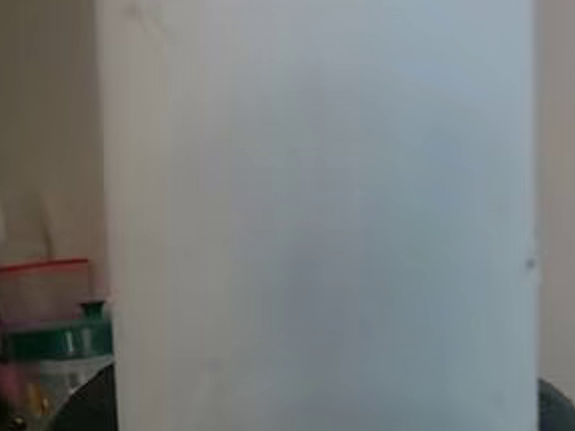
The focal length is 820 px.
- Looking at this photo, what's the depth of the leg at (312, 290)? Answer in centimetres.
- Roughly 5.6 centimetres.
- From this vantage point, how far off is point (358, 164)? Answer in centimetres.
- Roughly 5.7 centimetres.
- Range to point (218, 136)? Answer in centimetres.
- Roughly 5.8 centimetres.
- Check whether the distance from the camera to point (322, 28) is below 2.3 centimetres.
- No.
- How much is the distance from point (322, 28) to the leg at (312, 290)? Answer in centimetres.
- Roughly 1.8 centimetres.
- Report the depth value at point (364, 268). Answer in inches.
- Roughly 2.2 inches.
